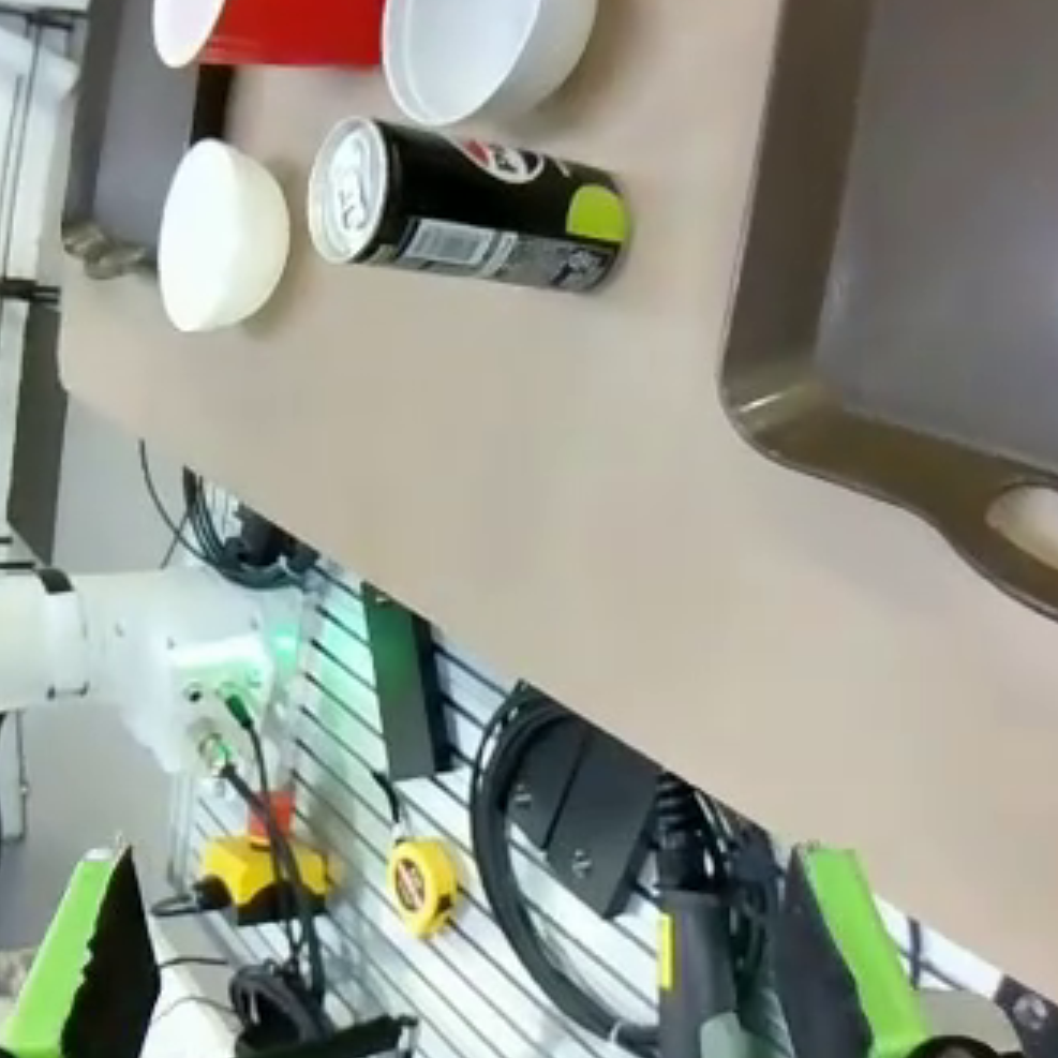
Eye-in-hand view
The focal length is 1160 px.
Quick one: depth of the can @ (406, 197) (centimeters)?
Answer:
37.7
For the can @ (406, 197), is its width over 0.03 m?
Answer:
yes
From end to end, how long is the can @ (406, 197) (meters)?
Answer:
0.122
